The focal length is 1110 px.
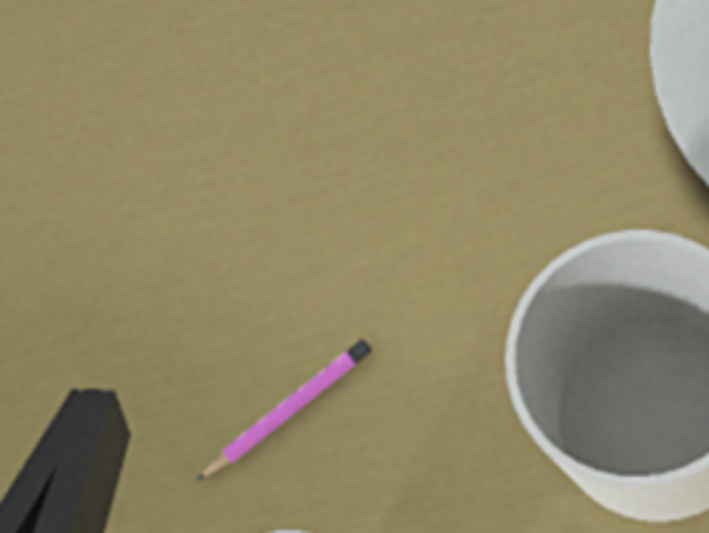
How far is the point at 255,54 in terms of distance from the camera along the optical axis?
583 mm

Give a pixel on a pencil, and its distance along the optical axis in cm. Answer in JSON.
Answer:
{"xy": [290, 405], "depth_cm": 50.7}

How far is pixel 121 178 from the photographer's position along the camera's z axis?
58.4 centimetres

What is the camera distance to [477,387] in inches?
19.24

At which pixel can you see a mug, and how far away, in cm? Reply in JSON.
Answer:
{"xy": [648, 365], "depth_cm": 46.3}

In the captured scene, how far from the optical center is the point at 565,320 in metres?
0.43
